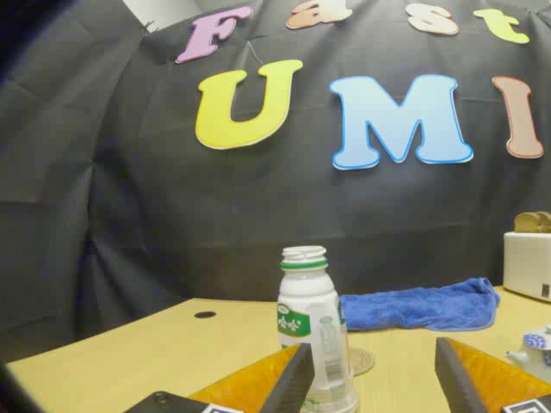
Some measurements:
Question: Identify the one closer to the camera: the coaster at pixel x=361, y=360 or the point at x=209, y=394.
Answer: I'd say the point at x=209, y=394.

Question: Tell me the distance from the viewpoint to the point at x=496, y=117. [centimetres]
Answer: The camera is 56.0 cm from the point at x=496, y=117.

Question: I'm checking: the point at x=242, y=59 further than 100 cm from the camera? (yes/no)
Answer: No.

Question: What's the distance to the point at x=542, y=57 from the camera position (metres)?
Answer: Roughly 0.504 m.

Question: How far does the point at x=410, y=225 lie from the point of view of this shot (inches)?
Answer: Its depth is about 24.0 in.

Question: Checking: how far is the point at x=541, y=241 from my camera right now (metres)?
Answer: 0.371 m or so.

